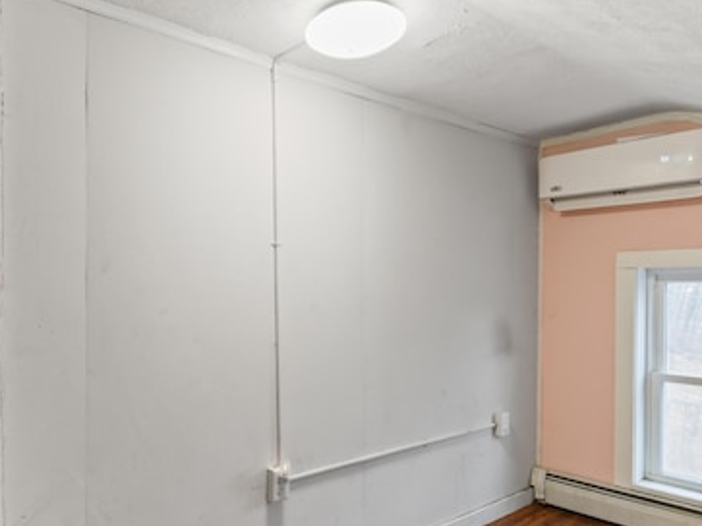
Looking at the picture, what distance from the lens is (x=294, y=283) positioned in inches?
94.7

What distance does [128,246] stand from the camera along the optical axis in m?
1.86

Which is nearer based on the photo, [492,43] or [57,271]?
[57,271]

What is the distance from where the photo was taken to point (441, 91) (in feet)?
9.51

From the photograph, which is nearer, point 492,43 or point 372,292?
point 492,43

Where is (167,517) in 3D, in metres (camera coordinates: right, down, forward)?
(-0.66, 0.91, 1.90)

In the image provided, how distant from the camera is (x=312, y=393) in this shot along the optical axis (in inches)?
96.2

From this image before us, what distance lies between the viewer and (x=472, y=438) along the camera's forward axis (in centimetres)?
334

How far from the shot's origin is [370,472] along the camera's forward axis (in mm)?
2692

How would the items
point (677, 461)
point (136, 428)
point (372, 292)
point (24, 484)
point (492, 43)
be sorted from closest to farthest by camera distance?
point (24, 484) → point (136, 428) → point (492, 43) → point (372, 292) → point (677, 461)

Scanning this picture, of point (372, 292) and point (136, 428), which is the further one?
point (372, 292)

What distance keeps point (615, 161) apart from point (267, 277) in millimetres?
2190

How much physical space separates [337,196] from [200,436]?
1.22 metres

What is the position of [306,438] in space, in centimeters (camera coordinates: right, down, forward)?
(-20, 75, 240)

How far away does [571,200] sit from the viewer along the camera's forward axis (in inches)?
146

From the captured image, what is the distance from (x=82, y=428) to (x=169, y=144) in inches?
40.6

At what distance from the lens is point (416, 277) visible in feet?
9.96

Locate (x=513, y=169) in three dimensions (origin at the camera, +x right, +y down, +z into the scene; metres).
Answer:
(0.94, -0.56, 3.73)

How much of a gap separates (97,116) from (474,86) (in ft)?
5.82

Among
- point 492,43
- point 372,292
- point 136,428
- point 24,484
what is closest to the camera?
point 24,484

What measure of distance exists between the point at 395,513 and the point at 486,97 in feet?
6.89

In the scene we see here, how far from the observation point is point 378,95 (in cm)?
283

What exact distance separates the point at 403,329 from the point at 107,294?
1577 mm
